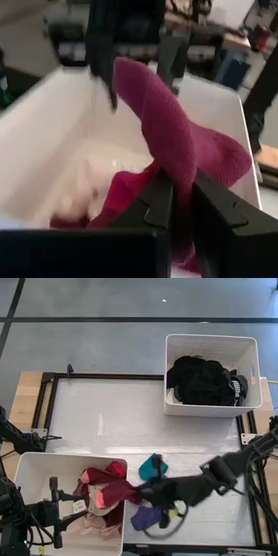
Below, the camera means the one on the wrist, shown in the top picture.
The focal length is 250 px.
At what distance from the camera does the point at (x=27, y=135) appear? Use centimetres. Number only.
32.1
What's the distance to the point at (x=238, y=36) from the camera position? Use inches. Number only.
65.7
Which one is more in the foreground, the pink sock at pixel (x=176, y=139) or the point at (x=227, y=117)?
pink sock at pixel (x=176, y=139)
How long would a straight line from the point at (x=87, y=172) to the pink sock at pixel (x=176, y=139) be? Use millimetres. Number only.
406
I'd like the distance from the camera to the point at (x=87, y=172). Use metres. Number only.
0.480
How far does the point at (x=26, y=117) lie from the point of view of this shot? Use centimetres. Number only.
30.9
